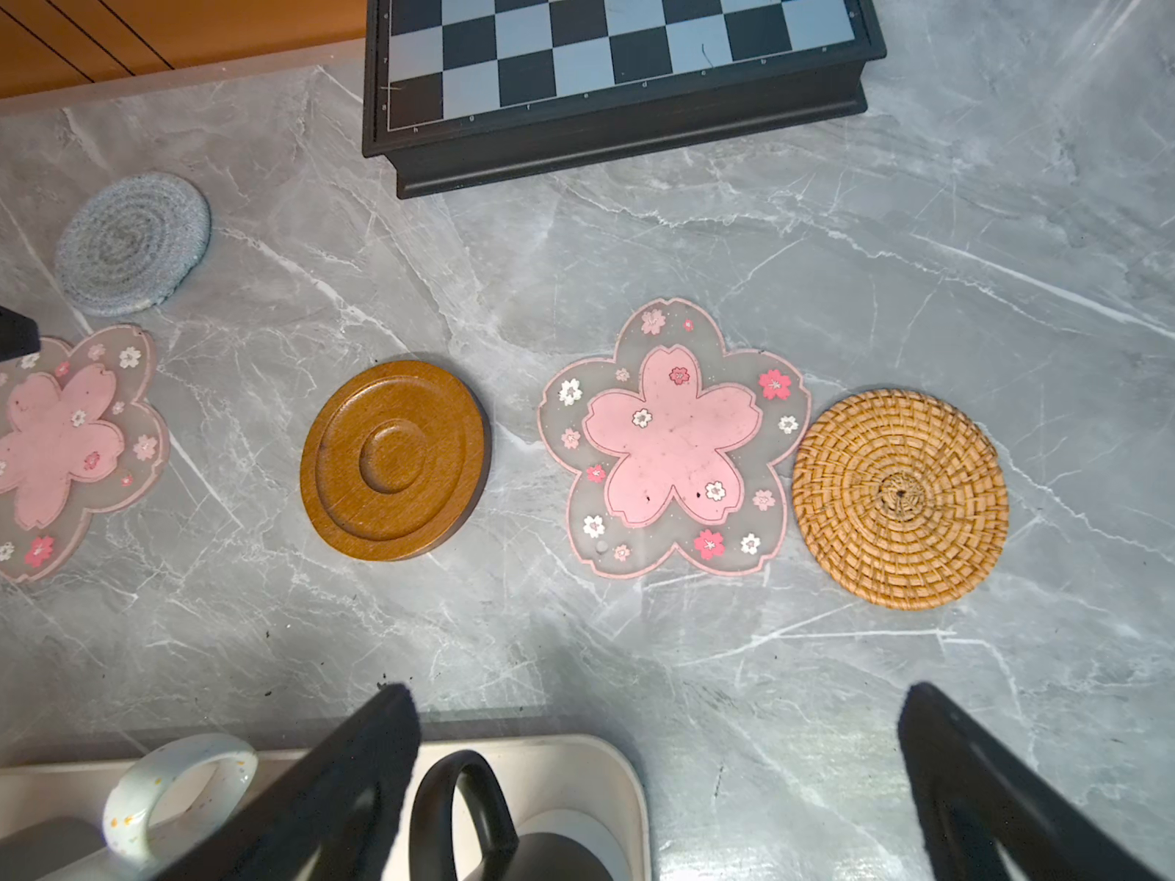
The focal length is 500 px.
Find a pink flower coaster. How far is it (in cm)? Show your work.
Pixel: (670, 423)
Edge pixels: (544, 441), (803, 434)
Apparent size = sqrt((803 - 544)^2 + (441 - 434)^2) = 259 px
Real size ≈ 14.6 cm
Distance = focal length * real size / apparent size = 500 * 14.6 / 259 = 28.2 cm
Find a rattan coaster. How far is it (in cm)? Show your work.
Pixel: (896, 487)
Edge pixels: (800, 528), (1000, 471)
Apparent size = sqrt((1000 - 800)^2 + (528 - 471)^2) = 208 px
Real size ≈ 10.6 cm
Distance = focal length * real size / apparent size = 500 * 10.6 / 208 = 25.5 cm
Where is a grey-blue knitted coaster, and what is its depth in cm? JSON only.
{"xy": [132, 243], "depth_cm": 34.2}
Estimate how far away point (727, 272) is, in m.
0.30
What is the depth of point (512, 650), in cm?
26.2
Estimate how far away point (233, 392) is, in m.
0.31
